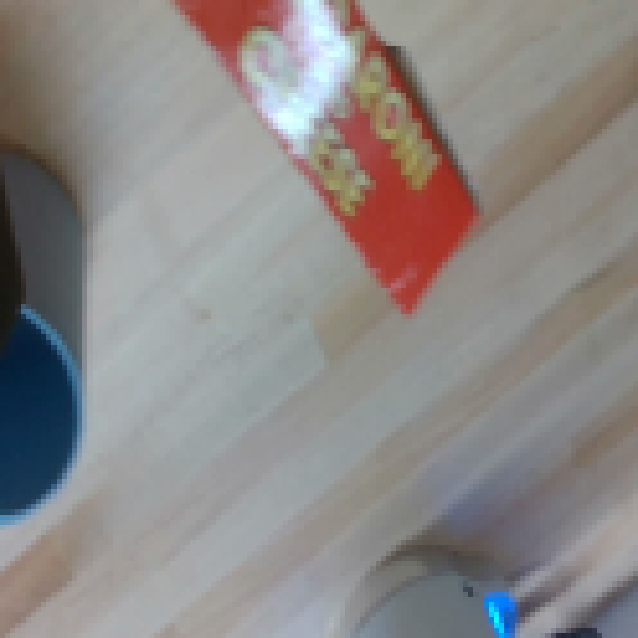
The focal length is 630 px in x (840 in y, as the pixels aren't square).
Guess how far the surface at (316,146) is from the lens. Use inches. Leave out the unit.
7
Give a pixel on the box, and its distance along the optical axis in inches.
(342,126), 7 inches
